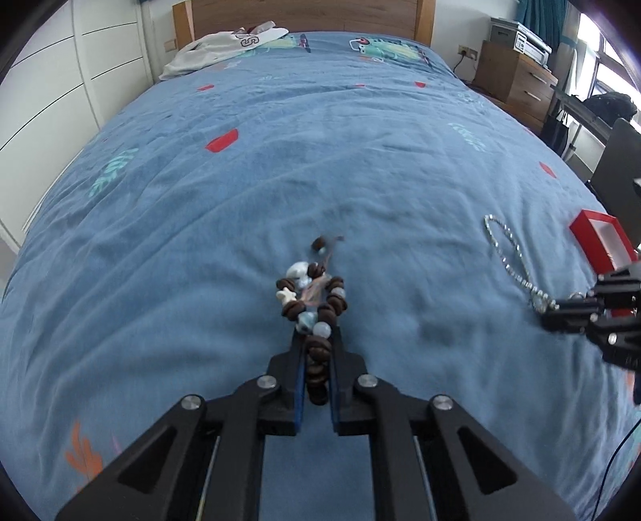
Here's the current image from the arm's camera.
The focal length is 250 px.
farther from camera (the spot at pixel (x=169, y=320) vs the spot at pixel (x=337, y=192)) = the spot at pixel (x=337, y=192)
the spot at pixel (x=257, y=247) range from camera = 16 cm
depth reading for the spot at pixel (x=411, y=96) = 38 cm
